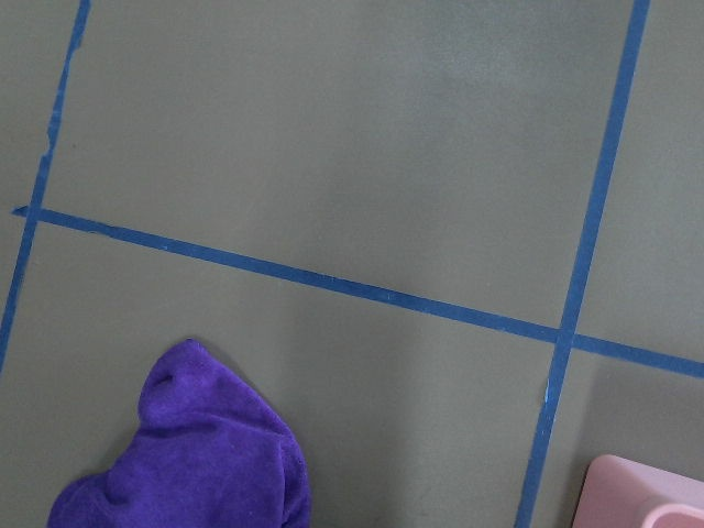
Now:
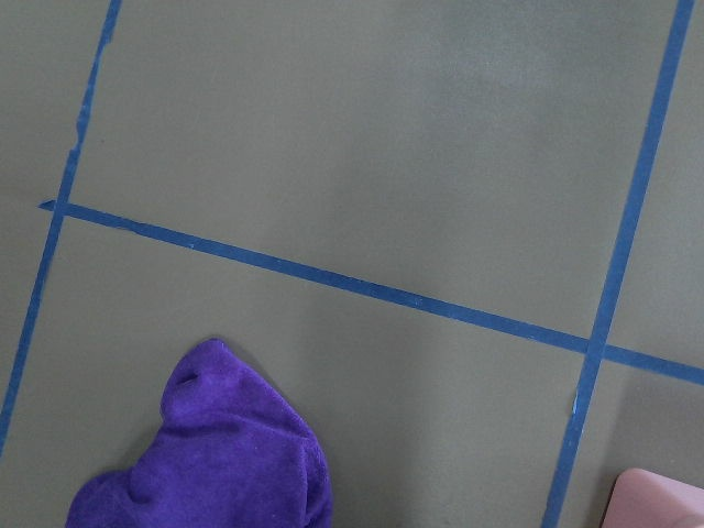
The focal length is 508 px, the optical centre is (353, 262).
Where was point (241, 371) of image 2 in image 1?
[217, 370]
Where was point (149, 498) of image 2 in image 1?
[125, 499]
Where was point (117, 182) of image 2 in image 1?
[89, 186]
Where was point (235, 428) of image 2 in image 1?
[212, 427]
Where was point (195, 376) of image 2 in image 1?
[170, 377]
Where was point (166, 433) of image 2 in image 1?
[143, 435]
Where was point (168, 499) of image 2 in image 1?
[145, 500]
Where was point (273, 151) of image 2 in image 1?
[244, 151]
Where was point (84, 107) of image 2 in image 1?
[54, 112]
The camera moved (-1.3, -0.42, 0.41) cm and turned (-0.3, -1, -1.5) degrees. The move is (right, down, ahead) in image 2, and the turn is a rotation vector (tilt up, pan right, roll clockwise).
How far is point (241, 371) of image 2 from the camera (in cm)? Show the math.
Match in image 1: (217, 370)
Lens distortion: small
Corrected for the turn = (217, 370) rotated by (0.3, 1, 1.5) degrees = (224, 363)
Shift in x = 224 - 241 = -17 px
Pixels from centre = 224 - 353 = -129 px
Depth = (focal length × move right - pixels from centre × move ahead) / shift = (508 × (-1.3) - (-129) × 0.41) / (-17) = (-660.4 - (-52.89)) / (-17) = -607.51 / (-17) = 35.7 cm
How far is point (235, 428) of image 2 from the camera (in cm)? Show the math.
Match in image 1: (212, 427)
Lens distortion: small
Corrected for the turn = (212, 427) rotated by (0.3, 1, 1.5) degrees = (218, 420)
Shift in x = 218 - 235 = -17 px
Pixels from centre = 218 - 353 = -135 px
Depth = (focal length × move right - pixels from centre × move ahead) / shift = (508 × (-1.3) - (-135) × 0.41) / (-17) = (-660.4 - (-55.35)) / (-17) = -605.05 / (-17) = 35.6 cm
